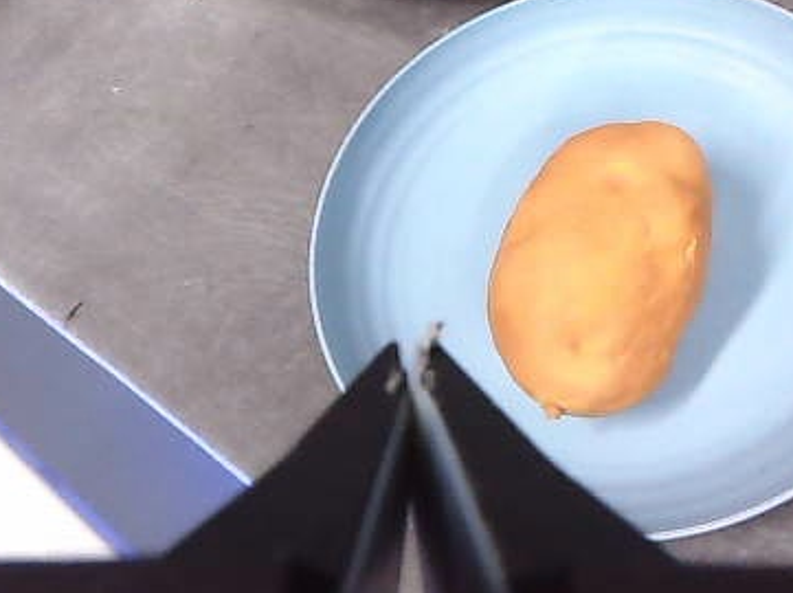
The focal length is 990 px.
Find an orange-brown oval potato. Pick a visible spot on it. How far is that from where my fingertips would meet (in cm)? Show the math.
Where the fingertips would meet: pixel (412, 367), depth ≈ 13.4 cm
Orange-brown oval potato: pixel (598, 277), depth ≈ 27.7 cm
Ahead = object depth − fingertip depth = 27.7 − 13.4 = 14.3 cm
Right of the fingertips ≈ 5.2 cm
Down from the fingertips ≈ 0.2 cm
Distance = √(ahead² + right² + down²) = √(14.3² + 5.2² + 0.2²) = 15.2 cm
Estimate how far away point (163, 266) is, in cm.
39.0
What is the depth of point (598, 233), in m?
0.282
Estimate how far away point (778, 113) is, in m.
0.341
